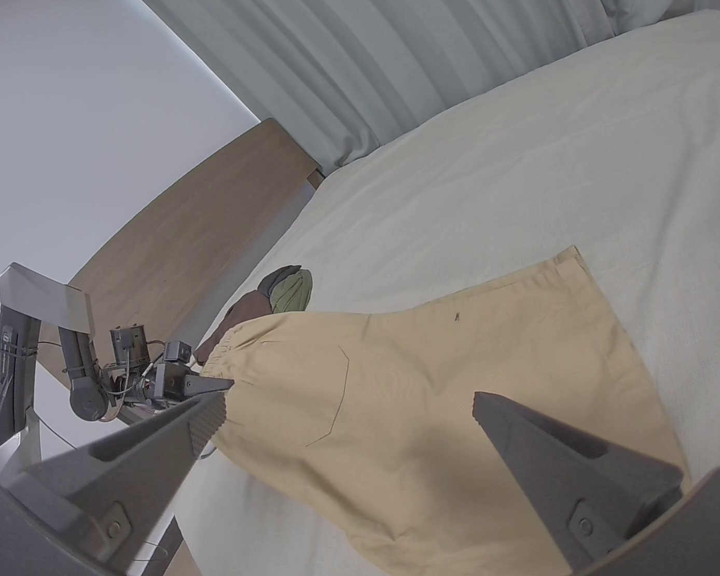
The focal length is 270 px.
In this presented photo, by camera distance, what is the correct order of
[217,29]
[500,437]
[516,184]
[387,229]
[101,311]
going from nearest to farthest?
[500,437], [516,184], [387,229], [101,311], [217,29]

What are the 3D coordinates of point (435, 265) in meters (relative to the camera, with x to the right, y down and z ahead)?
(0.108, -0.031, 0.379)

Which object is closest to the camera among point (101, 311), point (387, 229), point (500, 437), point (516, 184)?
point (500, 437)

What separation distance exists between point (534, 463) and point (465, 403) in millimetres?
161

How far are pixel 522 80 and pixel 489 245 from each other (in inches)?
31.80

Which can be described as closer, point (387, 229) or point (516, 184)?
point (516, 184)

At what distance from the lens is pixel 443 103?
0.952 metres

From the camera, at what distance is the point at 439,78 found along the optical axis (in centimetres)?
87.0

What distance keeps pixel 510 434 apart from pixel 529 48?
1.206m

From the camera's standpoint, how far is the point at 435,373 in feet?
0.818

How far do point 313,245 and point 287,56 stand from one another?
0.963 m

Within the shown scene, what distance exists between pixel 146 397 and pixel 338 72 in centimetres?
129.9

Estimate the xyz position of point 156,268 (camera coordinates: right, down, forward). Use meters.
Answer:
(-0.734, -0.057, 0.821)

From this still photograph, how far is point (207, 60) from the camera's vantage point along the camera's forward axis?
3.241ft

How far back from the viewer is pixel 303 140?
125.7 centimetres

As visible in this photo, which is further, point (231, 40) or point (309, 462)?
point (231, 40)

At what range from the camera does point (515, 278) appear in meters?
0.254

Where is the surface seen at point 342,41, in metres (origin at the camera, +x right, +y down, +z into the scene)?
(-0.065, -1.026, 0.855)

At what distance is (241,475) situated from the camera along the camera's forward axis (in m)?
0.324

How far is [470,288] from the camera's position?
30.3cm

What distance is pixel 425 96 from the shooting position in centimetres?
94.7

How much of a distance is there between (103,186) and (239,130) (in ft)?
2.359

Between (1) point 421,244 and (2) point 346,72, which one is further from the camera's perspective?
(2) point 346,72
